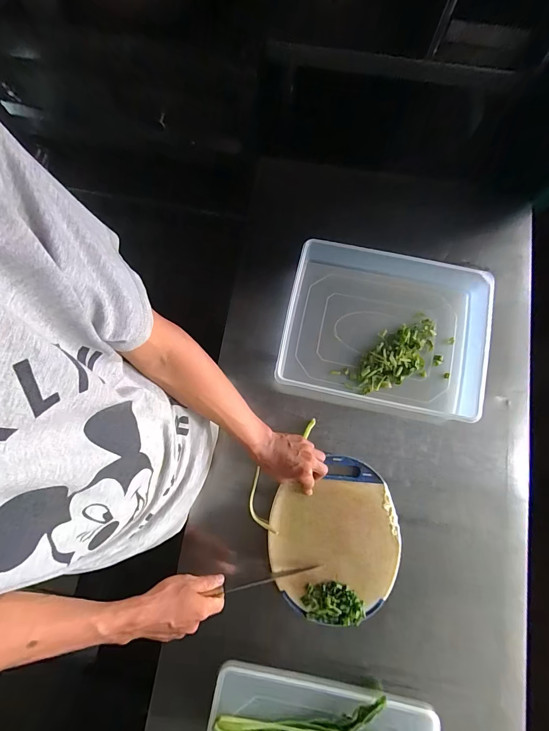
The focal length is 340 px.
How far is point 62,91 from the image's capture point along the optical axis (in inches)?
37.11

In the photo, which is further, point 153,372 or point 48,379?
point 153,372

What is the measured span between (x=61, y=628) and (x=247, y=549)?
0.353 meters

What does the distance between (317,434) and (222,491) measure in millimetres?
257

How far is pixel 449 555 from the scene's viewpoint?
588 millimetres

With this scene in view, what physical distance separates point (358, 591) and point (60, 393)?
563 mm

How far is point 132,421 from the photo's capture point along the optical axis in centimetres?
35.5

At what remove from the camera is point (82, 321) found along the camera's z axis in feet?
0.846

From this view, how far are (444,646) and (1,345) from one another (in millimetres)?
750

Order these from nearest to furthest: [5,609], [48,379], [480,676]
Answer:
[48,379]
[5,609]
[480,676]

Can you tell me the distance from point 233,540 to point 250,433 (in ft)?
1.046

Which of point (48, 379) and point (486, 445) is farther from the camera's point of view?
point (486, 445)

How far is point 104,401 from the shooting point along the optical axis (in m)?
0.293

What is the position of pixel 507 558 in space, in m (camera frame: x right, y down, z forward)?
(0.400, 0.330, 0.576)

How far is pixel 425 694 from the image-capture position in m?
0.548

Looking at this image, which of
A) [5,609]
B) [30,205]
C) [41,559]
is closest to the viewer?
[30,205]

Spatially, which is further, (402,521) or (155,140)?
(155,140)

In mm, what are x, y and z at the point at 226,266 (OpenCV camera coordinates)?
(-209, -433, 1468)

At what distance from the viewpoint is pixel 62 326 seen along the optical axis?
0.256 metres

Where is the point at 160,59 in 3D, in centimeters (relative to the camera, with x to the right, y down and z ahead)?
(-30.1, -80.8, 88.8)

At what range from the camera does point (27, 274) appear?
0.689 feet

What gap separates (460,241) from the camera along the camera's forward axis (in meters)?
0.972

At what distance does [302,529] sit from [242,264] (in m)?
1.101
